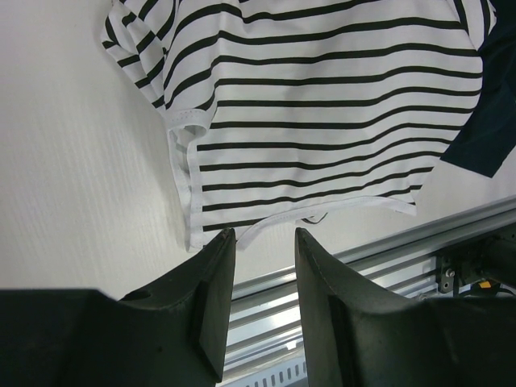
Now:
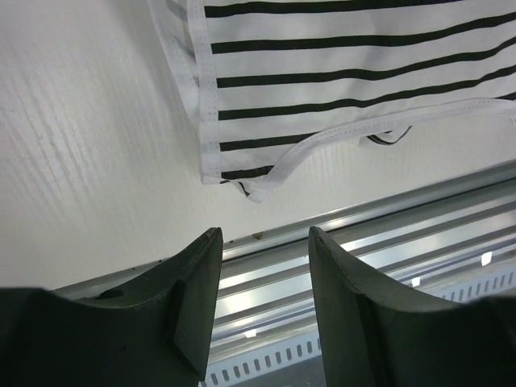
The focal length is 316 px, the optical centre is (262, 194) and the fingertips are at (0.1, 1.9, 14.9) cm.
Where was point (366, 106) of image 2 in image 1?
[296, 201]
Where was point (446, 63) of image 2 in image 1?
[342, 177]
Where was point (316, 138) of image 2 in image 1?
[265, 221]
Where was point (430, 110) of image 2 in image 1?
[337, 203]
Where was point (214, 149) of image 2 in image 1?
[199, 230]
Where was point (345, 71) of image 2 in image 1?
[282, 181]
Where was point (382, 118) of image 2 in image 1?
[307, 208]
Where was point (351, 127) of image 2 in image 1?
[287, 214]
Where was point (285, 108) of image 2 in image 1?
[245, 203]
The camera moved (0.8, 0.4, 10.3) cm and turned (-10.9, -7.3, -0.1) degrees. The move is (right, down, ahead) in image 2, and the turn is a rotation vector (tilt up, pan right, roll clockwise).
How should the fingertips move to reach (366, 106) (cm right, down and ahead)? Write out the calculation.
Match in image 1: (296, 201)
Lens distortion: small
With the camera's turn undone = (296, 201) rotated by (10.9, 7.3, 0.1) degrees = (338, 140)
Parallax in y = 140 - 106 = 34 px
Pixels from centre = 140 - 194 = -54 px
Depth = (focal length * move down - pixels from centre * move ahead) / parallax = (316 * 0.4 - (-54) * 10.3) / 34 = (126.4 - (-556.2)) / 34 = 682.6 / 34 = 20.1 cm
Right of the camera = (x - centre x) * depth / focal length = (366 - 262) * 20.1 / 316 = 6.6 cm
Down from the camera = (y - centre y) * depth / focal length = (106 - 194) * 20.1 / 316 = -5.6 cm
From the fingertips = (right, down, depth) - fingertips = (6.6, -5.6, 20.1) - (0.1, 1.9, 14.9) = (6.5, -7.5, 5.2) cm
Between the fingers? no
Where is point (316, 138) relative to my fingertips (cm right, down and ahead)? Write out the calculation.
Match in image 1: (265, 221)
Lens distortion: small
With the camera's turn undone = (265, 221) rotated by (10.9, 7.3, 0.1) degrees = (306, 161)
Parallax in y = 161 - 138 = 23 px
Pixels from centre = 161 - 194 = -33 px
Depth = (focal length * move down - pixels from centre * move ahead) / parallax = (316 * 0.4 - (-33) * 10.3) / 23 = (126.4 - (-339.9)) / 23 = 466.3 / 23 = 20.3 cm
Right of the camera = (x - centre x) * depth / focal length = (316 - 262) * 20.3 / 316 = 3.5 cm
Down from the camera = (y - centre y) * depth / focal length = (138 - 194) * 20.3 / 316 = -3.6 cm
From the fingertips = (right, down, depth) - fingertips = (3.5, -3.6, 20.3) - (0.1, 1.9, 14.9) = (3.4, -5.5, 5.4) cm
Between the fingers? no
